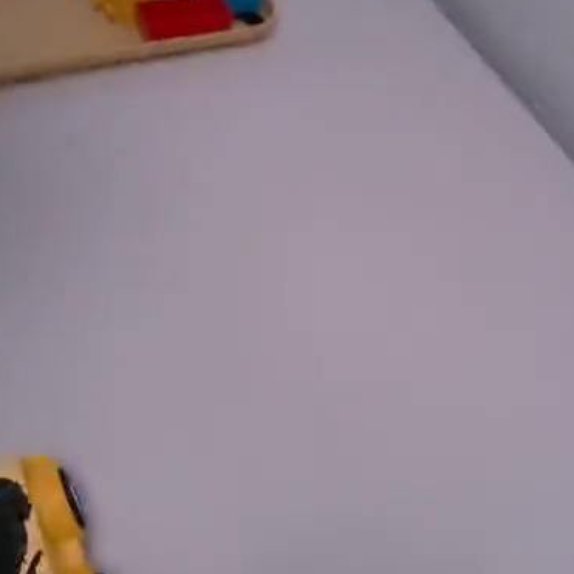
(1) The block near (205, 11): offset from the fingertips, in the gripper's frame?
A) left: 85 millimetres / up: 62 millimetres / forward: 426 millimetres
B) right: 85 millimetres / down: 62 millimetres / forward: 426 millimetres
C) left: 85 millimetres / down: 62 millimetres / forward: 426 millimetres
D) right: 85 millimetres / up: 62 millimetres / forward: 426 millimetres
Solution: A)
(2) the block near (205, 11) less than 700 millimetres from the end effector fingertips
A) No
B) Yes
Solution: B)
